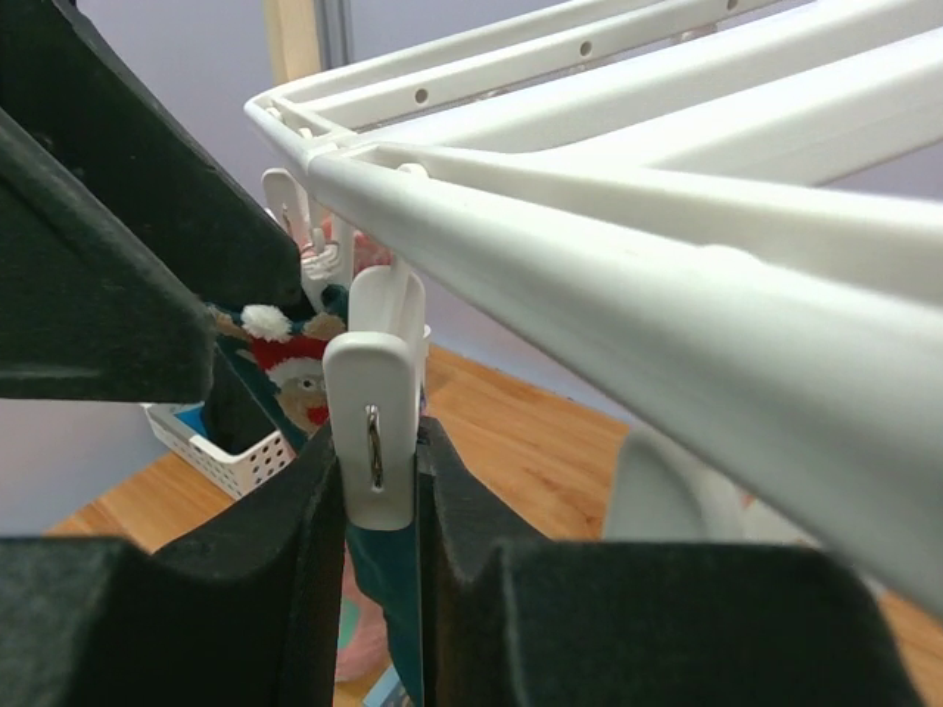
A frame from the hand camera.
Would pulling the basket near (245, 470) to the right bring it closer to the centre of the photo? yes
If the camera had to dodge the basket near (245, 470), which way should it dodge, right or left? right
